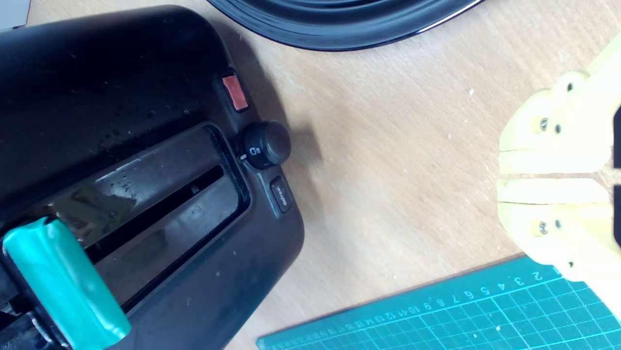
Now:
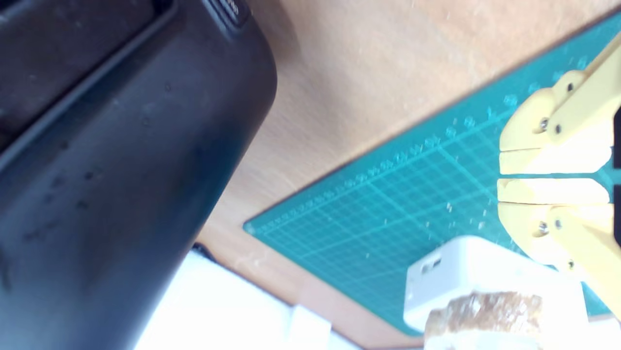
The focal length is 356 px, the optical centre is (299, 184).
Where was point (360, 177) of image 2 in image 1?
[358, 323]
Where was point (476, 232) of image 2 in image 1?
out of view
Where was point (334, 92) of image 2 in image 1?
[344, 254]
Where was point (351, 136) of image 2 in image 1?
[354, 288]
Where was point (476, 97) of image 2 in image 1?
[445, 284]
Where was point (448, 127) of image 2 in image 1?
[426, 302]
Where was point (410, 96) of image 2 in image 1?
[398, 270]
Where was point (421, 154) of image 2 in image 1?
[406, 318]
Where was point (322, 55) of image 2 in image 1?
[339, 228]
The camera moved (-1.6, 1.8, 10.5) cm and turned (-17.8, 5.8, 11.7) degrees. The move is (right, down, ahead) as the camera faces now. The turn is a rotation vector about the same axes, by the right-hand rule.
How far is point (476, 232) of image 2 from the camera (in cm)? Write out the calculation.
Same point in image 1: out of view, so can't triangulate
Estimated depth ≈ 33.3 cm
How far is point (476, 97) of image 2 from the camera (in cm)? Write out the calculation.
Same point in image 1: (445, 284)
Lens distortion: small
With the camera's turn undone = (445, 284) rotated by (17.8, -5.8, -11.7) degrees = (407, 144)
Parallax in x = 407 − 476 = -69 px
Pixels from centre = 407 − 299 = 108 px
Depth = (focal length × move right − pixels from centre × move ahead) ÷ parallax = (356 × (-1.6) − 108 × 10.5) ÷ (-69) = (-569.6 − 1134) ÷ (-69) = -1703.6 ÷ (-69) = 24.7 cm
